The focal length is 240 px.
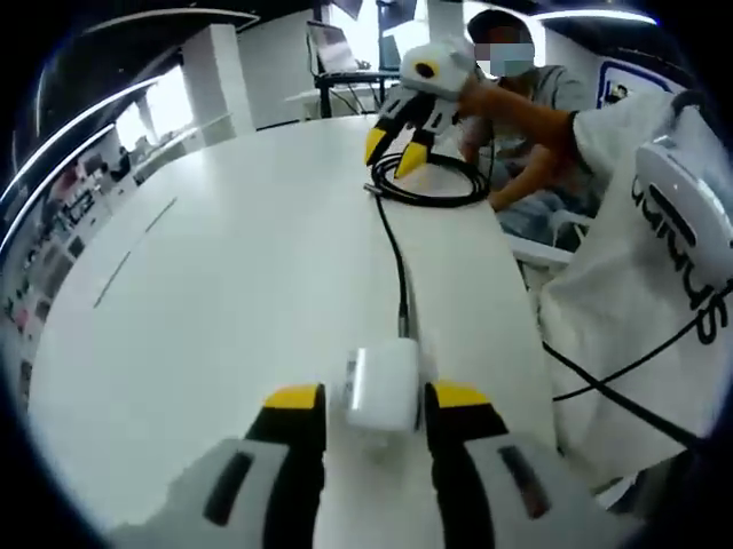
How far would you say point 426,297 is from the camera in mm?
175

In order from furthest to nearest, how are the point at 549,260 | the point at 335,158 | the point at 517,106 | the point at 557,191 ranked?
the point at 557,191
the point at 549,260
the point at 335,158
the point at 517,106

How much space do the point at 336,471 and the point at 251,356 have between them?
0.325ft

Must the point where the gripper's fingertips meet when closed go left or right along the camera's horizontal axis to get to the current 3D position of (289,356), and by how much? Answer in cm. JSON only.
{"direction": "left", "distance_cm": 5.3}

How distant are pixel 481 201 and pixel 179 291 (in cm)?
36.0

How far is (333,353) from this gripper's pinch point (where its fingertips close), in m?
0.035

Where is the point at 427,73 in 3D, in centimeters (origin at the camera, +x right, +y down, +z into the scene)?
(6.4, -22.4, 19.6)

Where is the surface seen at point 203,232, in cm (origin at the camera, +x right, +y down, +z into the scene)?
(-22.9, -5.5, 26.9)

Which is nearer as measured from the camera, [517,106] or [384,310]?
[384,310]

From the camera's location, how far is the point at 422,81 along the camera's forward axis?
0.686 ft

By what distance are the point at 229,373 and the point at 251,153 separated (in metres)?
0.531

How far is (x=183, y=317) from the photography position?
177mm

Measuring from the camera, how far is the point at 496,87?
236 mm

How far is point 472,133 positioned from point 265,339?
973 mm

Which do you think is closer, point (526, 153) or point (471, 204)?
point (471, 204)

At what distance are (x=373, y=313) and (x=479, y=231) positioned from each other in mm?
137

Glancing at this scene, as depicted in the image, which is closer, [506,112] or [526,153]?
[506,112]

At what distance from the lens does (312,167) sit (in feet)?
1.173

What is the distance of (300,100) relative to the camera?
1.762 m

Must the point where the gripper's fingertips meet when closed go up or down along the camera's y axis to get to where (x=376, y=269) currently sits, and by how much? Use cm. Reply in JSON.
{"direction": "up", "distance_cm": 5.4}

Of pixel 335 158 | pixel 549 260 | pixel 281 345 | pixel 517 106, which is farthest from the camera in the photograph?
pixel 549 260

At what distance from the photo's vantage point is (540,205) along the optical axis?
1.903 feet

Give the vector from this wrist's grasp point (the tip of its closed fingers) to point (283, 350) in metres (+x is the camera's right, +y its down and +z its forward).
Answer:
(-0.058, 0.004, 0.030)

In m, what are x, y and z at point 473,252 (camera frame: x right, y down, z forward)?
(0.092, -0.019, 0.202)

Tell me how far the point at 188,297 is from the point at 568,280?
1.692 feet

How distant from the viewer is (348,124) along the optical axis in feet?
1.808

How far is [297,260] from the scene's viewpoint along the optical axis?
21.4cm
